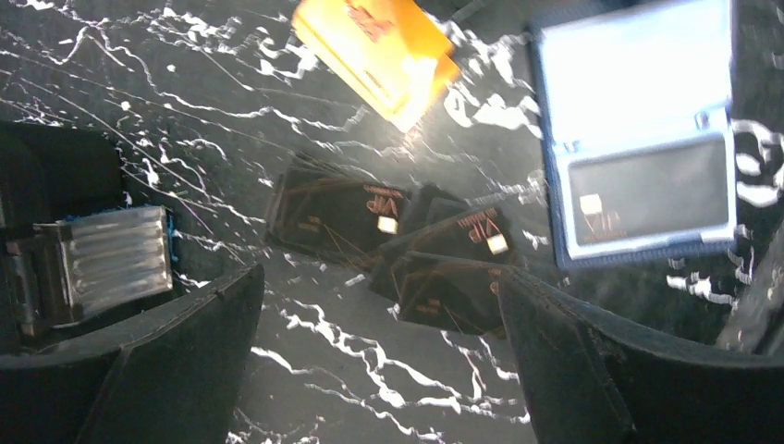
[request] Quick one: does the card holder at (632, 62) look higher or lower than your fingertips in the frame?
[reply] Higher
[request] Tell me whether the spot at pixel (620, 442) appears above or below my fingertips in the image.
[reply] Below
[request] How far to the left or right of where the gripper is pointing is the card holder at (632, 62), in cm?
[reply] Right by 14.3 cm
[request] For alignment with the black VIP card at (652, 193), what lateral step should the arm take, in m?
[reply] Right by 0.163 m
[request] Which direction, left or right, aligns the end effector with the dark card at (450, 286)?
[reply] Right
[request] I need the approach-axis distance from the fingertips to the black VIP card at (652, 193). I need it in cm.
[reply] 8.5 cm
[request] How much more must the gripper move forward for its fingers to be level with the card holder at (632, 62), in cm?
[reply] 13.3 cm
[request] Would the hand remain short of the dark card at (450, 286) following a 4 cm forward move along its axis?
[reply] Yep
